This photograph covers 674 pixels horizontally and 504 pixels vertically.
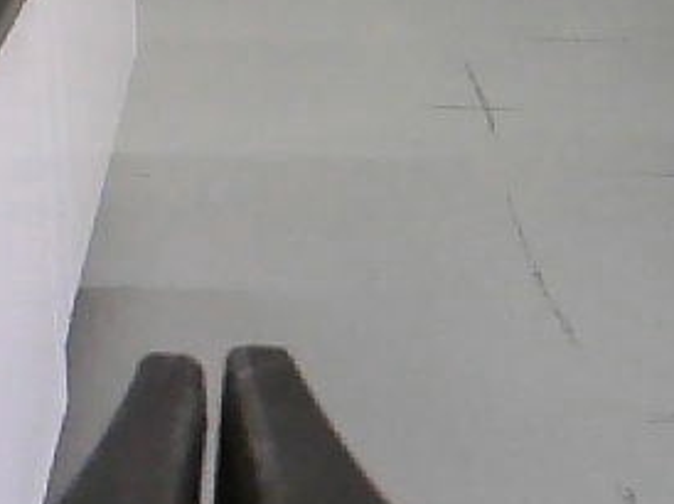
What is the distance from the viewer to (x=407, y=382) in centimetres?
171.4

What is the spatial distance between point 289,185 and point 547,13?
115.4 centimetres

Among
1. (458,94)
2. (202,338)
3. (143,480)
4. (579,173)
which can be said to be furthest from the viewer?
(458,94)

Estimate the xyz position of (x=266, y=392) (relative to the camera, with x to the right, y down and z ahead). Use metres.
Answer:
(-0.006, 0.012, 0.107)

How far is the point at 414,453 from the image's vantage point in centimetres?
158.9

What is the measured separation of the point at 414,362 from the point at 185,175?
2.192 ft

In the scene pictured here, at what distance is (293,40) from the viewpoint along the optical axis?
2.838 m

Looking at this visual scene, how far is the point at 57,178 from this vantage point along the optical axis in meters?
1.109

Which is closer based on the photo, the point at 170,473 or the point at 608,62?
the point at 170,473

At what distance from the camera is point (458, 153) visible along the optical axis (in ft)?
7.726

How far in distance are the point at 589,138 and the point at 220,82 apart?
0.778 meters

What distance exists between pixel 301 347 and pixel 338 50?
1198 millimetres

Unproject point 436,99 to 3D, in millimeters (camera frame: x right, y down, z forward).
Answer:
(210, -323, 2579)

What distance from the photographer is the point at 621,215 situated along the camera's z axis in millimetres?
2167

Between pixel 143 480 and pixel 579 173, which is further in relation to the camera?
pixel 579 173

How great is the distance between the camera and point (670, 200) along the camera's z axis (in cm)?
223.3

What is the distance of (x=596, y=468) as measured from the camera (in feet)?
5.216

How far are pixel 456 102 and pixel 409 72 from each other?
175 mm

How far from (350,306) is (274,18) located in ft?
4.234

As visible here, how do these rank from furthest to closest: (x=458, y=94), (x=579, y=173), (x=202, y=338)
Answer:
(x=458, y=94) > (x=579, y=173) > (x=202, y=338)

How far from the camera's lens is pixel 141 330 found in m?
1.783

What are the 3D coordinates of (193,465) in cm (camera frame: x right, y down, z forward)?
(-1.1, 1.6, 9.4)
